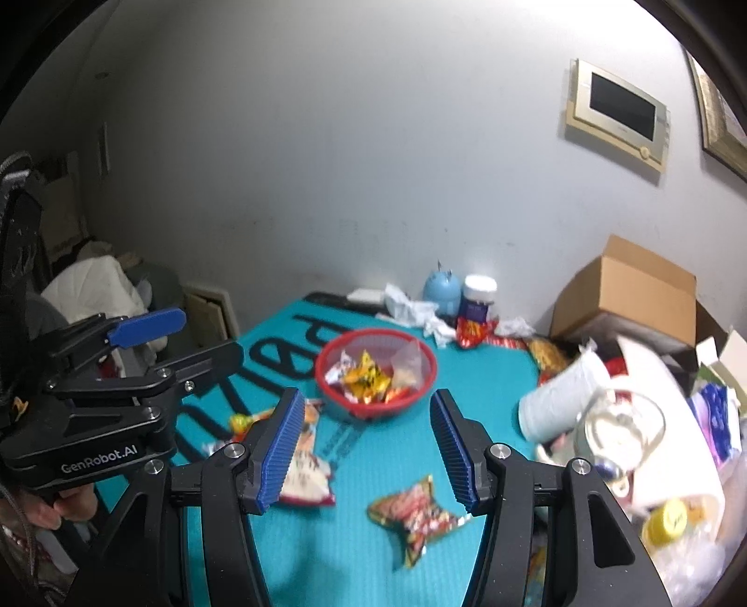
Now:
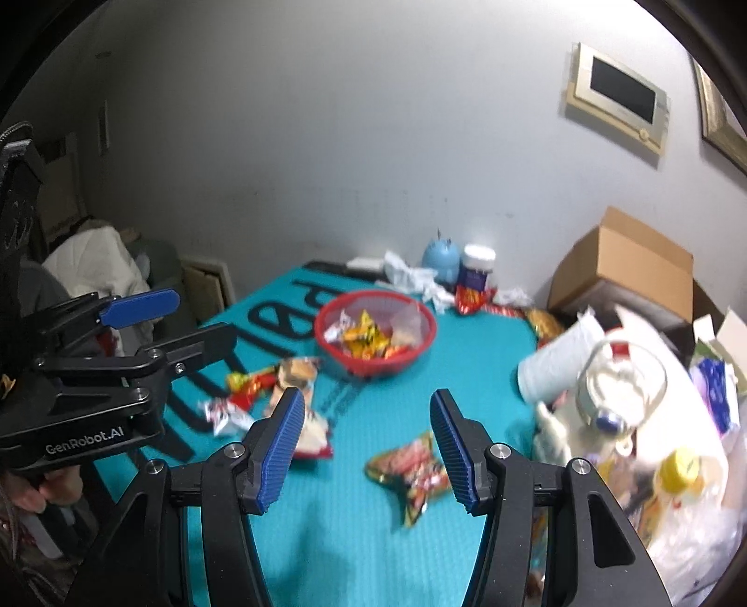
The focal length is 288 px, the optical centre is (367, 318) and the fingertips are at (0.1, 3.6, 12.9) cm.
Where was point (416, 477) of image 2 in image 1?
[416, 522]
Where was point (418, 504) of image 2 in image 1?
[417, 548]
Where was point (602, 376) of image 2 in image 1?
[600, 422]
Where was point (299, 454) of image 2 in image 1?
[301, 501]
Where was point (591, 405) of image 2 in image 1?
[588, 452]
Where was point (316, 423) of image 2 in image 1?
[318, 471]
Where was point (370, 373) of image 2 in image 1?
[371, 415]
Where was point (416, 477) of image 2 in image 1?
[415, 522]
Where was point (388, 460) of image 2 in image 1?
[389, 505]
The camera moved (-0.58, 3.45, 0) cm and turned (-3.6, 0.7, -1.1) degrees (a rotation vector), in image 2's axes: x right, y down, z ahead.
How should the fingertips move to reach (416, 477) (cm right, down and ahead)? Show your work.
Same point in image 1: (416, 522)
Lens distortion: too large to triangulate
Depth ≈ 23.3 cm
Right of the camera ≈ 4.5 cm
Down from the camera ≈ 14.6 cm
Offset = (right, down, depth) − fingertips = (4.5, 14.6, 23.3) − (0.1, 3.6, 12.9) = (4.4, 11.0, 10.4) cm
Between the fingers? no
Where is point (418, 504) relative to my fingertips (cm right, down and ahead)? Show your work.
Same point in image 1: (417, 548)
Lens distortion: too large to triangulate
Depth ≈ 21.6 cm
Right of the camera ≈ 4.6 cm
Down from the camera ≈ 16.7 cm
Offset = (right, down, depth) − fingertips = (4.6, 16.7, 21.6) − (0.1, 3.6, 12.9) = (4.5, 13.1, 8.7) cm
Between the fingers? no
